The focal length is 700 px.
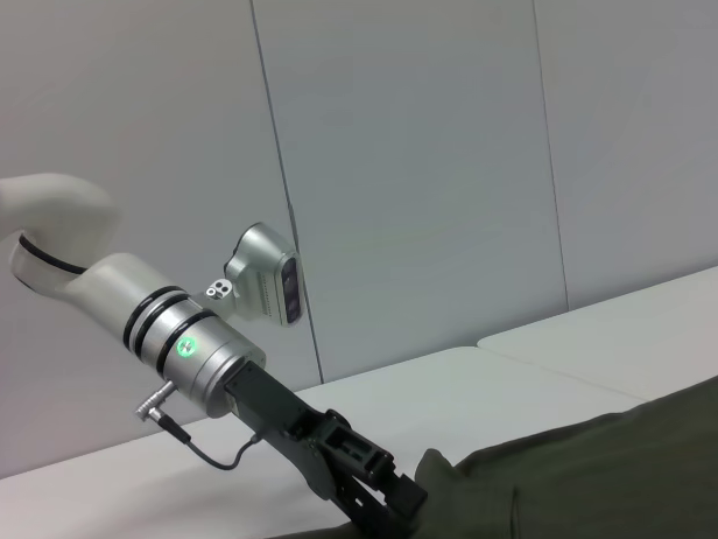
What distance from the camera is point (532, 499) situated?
50.8cm

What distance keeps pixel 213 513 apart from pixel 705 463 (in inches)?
15.06

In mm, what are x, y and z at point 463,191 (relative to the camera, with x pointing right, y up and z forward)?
(139, 103, 942)

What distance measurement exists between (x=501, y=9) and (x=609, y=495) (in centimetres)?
66.6

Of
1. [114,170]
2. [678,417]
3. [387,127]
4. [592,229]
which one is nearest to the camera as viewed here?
[678,417]

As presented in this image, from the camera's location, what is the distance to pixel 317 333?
2.878 feet

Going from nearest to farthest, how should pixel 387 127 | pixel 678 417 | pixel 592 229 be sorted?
pixel 678 417, pixel 387 127, pixel 592 229

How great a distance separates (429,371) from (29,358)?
1.465 ft

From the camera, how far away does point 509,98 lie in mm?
957

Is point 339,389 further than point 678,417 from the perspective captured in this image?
Yes

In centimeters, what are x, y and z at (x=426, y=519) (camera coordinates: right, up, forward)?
(4.7, -17.5, 49.6)

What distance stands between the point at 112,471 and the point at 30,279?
0.292 m

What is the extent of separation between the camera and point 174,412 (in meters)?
0.815

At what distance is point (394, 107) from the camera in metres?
0.889

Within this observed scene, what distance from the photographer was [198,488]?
63.8 centimetres

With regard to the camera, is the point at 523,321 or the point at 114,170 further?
the point at 523,321

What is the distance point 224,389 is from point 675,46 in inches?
35.62

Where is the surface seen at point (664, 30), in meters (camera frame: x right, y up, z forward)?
(0.449, 0.350, 1.048)

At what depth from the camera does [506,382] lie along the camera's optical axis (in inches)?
30.39

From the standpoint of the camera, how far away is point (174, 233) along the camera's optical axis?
793 millimetres

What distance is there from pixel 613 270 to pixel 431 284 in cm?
30.8

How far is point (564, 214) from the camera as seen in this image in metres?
1.012

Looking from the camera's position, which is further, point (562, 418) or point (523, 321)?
point (523, 321)
